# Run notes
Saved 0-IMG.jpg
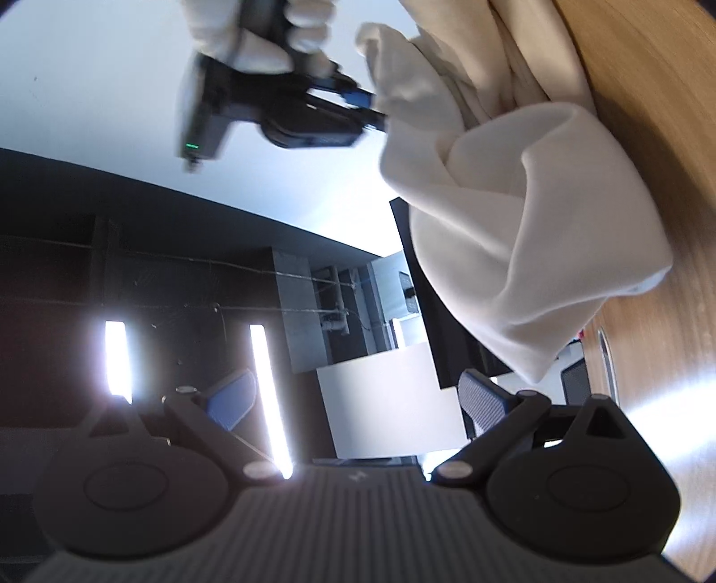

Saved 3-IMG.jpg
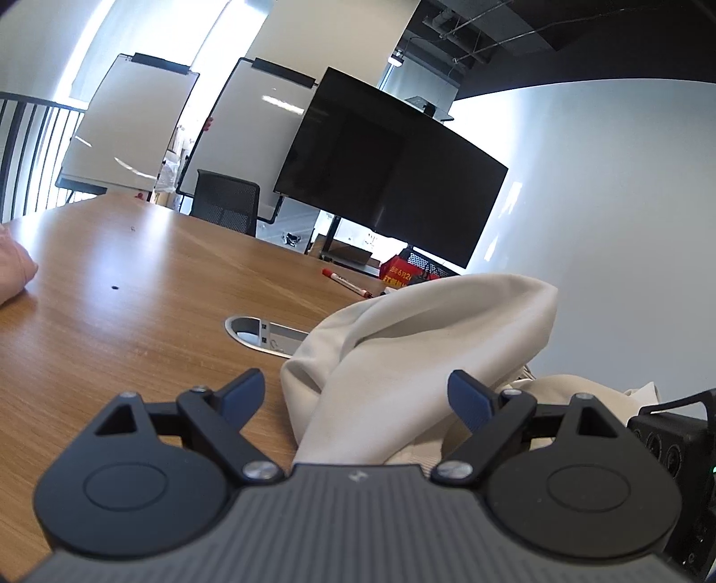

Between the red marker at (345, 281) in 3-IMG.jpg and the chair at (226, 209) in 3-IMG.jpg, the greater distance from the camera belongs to the chair.
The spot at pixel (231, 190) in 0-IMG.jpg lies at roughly 1.90 metres from the camera.
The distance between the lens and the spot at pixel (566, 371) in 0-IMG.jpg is 1.29 metres.
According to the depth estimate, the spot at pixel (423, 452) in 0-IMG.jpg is 1.86 metres from the camera.
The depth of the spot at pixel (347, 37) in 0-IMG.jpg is 1.02 metres.
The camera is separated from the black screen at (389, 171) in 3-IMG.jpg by 1.52 metres.
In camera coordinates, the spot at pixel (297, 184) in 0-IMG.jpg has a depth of 2.02 metres.
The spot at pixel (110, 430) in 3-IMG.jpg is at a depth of 0.06 metres.
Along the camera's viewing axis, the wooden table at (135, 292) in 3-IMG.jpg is 0.34 metres out.
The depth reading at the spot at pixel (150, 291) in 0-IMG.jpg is 2.35 metres.
